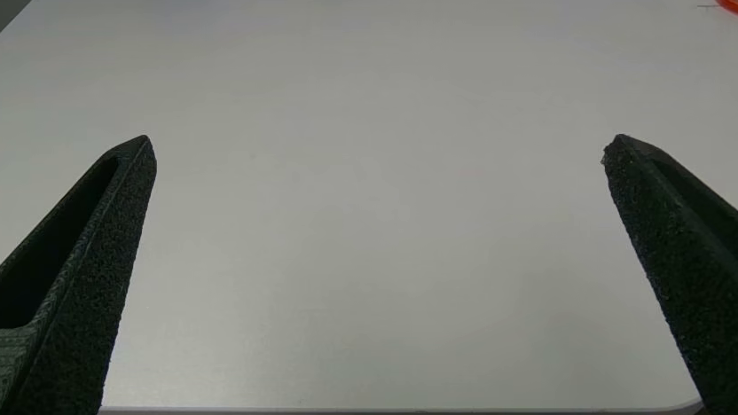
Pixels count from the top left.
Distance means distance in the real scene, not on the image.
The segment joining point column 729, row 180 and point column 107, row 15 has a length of 17.6 inches.
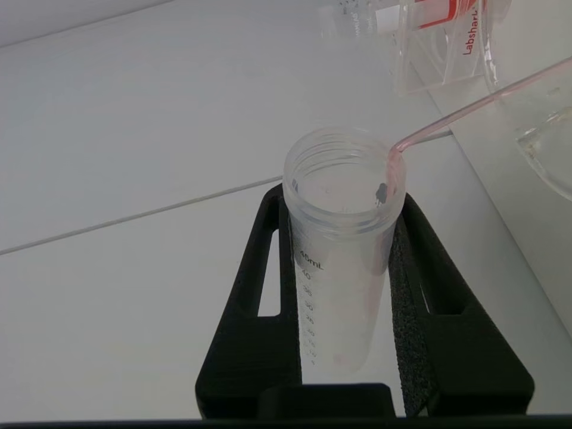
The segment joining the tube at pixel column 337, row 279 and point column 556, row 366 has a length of 10.4 inches.
